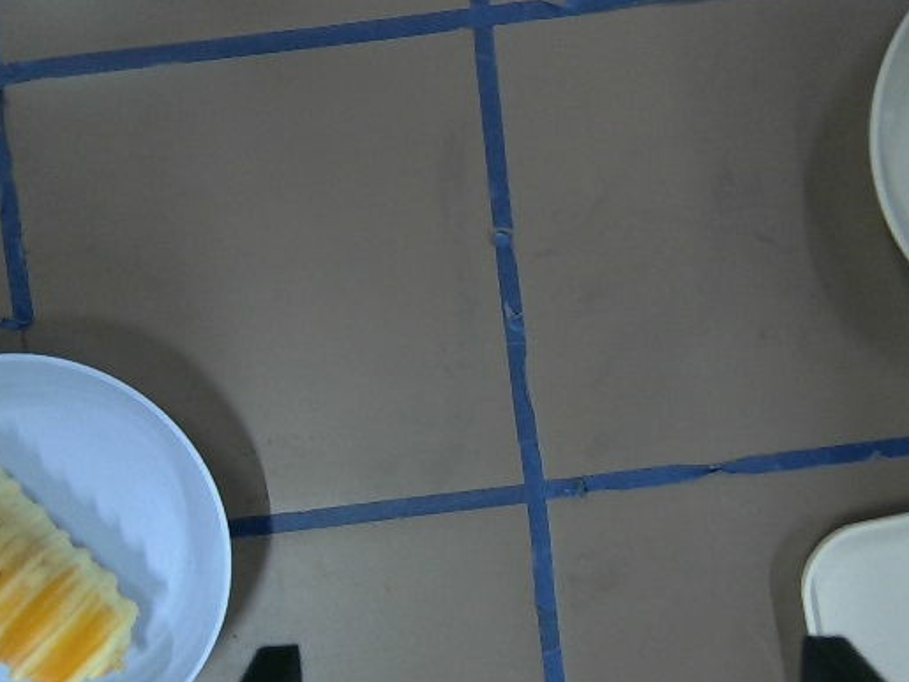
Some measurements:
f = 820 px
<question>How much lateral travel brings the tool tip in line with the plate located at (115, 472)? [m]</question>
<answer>left 0.200 meters</answer>
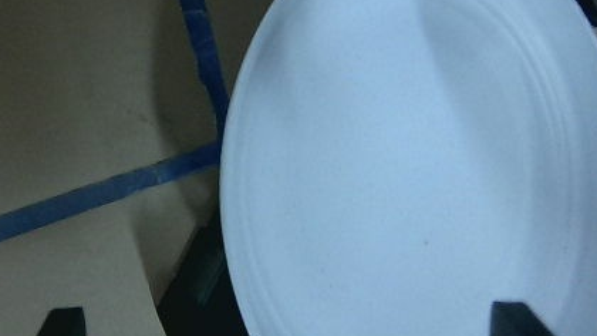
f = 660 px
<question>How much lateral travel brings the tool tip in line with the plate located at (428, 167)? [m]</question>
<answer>right 0.067 meters</answer>
